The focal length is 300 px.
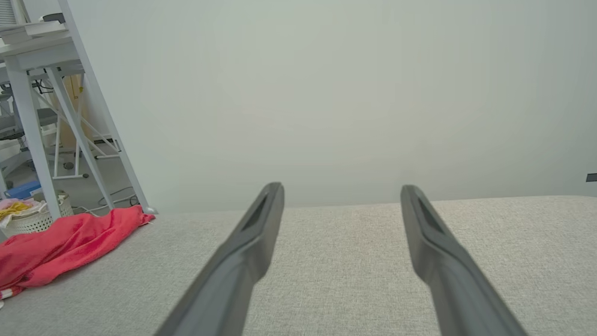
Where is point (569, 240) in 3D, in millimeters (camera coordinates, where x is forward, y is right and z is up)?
(312, 322, -87)

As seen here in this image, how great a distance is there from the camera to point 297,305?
0.30 metres

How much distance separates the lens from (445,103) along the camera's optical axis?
58.4 cm

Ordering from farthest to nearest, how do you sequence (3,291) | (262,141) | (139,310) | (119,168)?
1. (119,168)
2. (262,141)
3. (3,291)
4. (139,310)

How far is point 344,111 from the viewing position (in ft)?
2.13

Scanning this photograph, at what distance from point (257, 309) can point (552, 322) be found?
0.27 metres

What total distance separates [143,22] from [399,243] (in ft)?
2.36

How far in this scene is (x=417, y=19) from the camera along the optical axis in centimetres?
53.8

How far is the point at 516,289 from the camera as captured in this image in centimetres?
26.3

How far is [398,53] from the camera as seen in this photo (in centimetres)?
57.1

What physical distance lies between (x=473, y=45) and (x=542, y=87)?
0.537ft

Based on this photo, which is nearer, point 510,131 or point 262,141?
point 510,131

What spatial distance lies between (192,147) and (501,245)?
2.340 ft

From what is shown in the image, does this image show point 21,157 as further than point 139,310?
Yes

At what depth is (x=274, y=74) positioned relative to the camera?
25.91 inches

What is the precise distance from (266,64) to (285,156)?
0.719 ft

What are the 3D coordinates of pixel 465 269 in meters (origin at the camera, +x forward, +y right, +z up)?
(0.067, 0.040, -0.025)

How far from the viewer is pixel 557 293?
0.25 meters

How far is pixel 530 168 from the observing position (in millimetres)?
588

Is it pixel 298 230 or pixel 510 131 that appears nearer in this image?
pixel 298 230

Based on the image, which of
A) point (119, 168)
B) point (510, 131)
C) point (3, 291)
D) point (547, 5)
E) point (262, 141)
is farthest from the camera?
point (119, 168)

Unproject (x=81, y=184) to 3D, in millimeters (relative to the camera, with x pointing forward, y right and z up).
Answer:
(2136, -1469, -113)

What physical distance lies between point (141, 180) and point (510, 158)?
0.96m
